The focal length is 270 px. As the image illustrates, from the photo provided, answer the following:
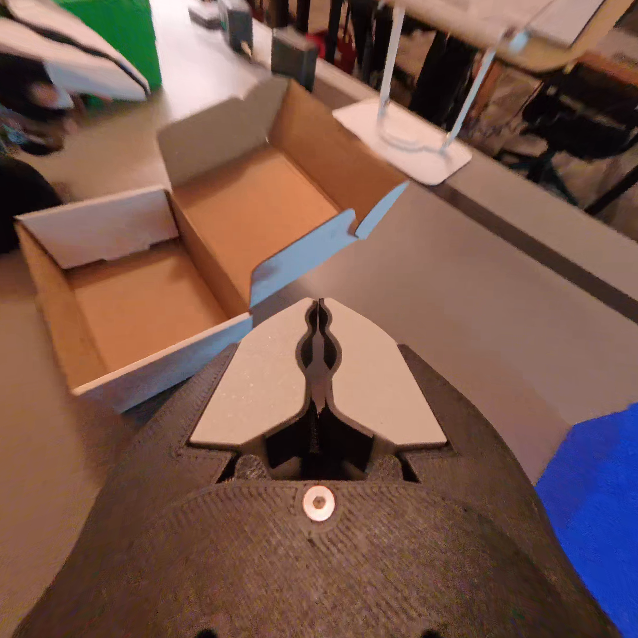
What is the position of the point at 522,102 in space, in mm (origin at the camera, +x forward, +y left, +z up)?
(2739, -2079, 2219)

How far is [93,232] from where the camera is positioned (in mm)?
227

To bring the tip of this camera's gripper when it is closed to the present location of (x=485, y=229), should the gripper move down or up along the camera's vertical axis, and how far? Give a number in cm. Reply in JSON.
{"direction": "up", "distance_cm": 11.8}

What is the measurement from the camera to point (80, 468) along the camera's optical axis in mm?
175

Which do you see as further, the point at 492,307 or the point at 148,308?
the point at 492,307

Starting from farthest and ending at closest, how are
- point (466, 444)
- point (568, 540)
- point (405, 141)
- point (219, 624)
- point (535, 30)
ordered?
point (405, 141) > point (535, 30) > point (568, 540) > point (466, 444) > point (219, 624)

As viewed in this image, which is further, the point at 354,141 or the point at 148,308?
the point at 148,308

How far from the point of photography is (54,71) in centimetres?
18.1

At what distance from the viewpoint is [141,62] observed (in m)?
0.38

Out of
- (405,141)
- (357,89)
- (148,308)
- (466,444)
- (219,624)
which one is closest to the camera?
(219,624)

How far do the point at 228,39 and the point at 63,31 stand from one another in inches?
18.76

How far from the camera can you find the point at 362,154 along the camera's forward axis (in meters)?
0.19

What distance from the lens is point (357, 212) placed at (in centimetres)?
19.9

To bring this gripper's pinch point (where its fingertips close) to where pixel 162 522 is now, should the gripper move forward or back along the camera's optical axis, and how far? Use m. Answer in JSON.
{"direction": "back", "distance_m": 0.098}

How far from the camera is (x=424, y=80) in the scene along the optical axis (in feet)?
5.32

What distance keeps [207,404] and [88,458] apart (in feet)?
0.57

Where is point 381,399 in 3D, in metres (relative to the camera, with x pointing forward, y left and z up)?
(0.075, -0.018, -0.023)

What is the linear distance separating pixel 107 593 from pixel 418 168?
0.51 m

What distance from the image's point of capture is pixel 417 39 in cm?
315.4

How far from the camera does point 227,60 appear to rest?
507mm

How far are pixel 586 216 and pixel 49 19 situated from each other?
67.9cm

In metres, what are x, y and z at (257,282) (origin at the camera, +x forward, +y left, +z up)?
(0.173, 0.040, 0.023)

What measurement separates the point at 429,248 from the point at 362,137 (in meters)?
0.24

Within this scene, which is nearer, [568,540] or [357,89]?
[568,540]

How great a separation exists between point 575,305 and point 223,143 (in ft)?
1.42

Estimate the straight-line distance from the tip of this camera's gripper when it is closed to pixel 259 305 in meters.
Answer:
0.13

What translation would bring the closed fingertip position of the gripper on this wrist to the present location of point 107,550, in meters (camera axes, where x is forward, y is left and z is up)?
(-0.098, 0.037, -0.049)
